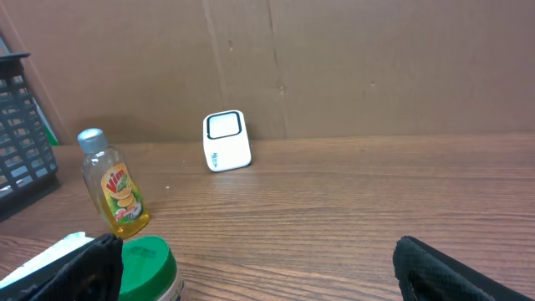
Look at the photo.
What distance separates the bottle at (114, 191) from the camera? Roughly is fine.
Answer:
Measured from the camera, the bottle at (114, 191) is 380 millimeters away.
TCP to the green-lidded jar, side/vertical/depth components? Roughly is fine.
Answer:
Your fingertips get to the green-lidded jar if you move the hand 94 millimeters to the left, 125 millimeters down and 86 millimeters forward.
Is the bottle at (114, 191) leftward or rightward of the gripper?
Answer:
To reach the bottle at (114, 191), the hand has to go left.
